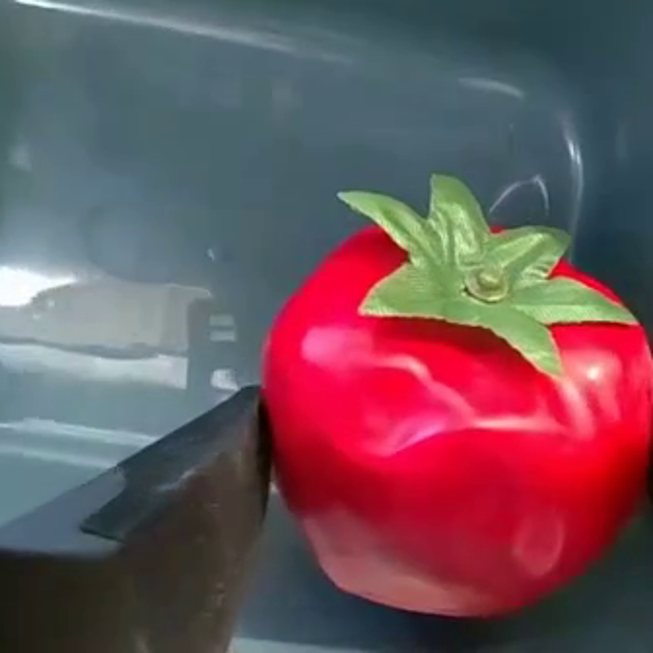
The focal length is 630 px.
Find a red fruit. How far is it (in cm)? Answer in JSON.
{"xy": [453, 420], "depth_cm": 8.7}
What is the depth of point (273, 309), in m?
0.15
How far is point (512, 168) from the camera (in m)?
0.16
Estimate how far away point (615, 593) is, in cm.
11.1
